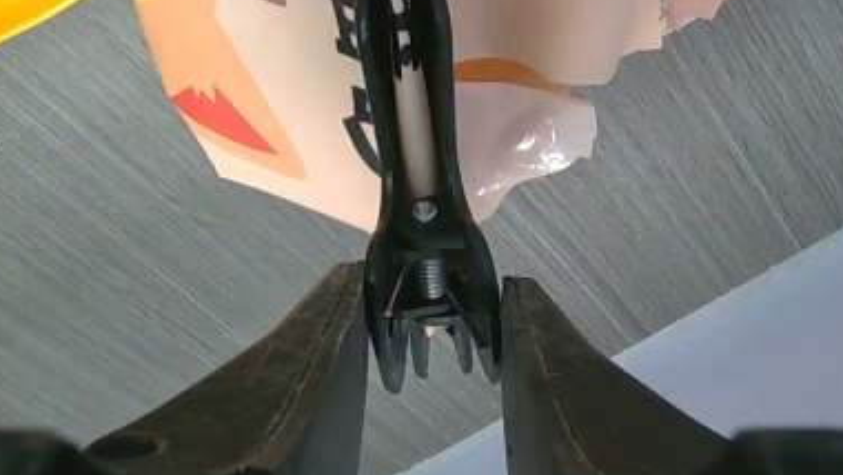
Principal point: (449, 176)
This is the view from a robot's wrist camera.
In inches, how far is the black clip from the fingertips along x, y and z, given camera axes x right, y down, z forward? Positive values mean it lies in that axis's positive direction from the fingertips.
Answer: (0.0, -0.2, -0.1)
